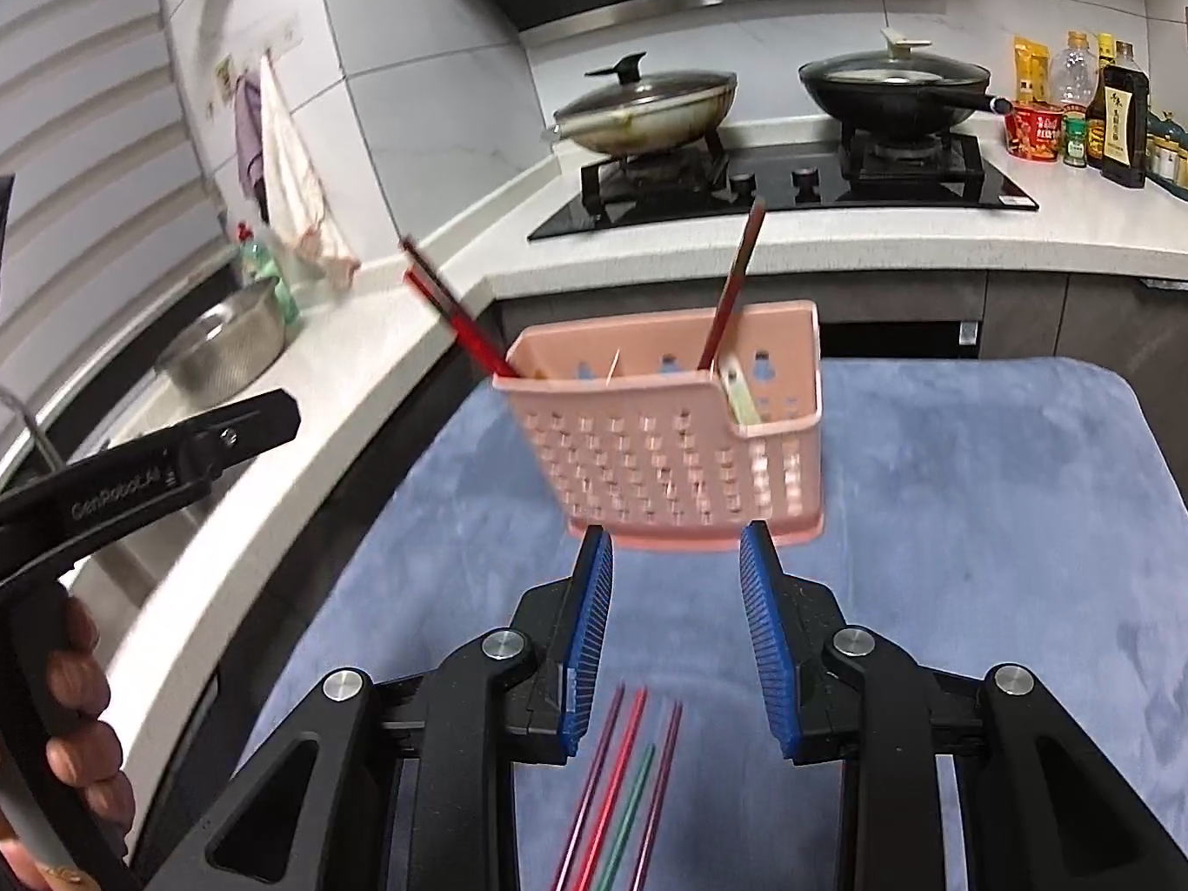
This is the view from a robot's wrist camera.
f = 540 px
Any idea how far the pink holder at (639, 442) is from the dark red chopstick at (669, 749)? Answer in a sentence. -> My estimate is 7.0 inches.
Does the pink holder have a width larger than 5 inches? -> Yes
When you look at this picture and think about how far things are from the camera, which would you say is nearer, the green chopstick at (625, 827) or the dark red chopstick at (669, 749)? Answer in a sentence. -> That's the green chopstick.
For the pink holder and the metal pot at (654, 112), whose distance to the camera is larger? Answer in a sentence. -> The farther one is the metal pot.
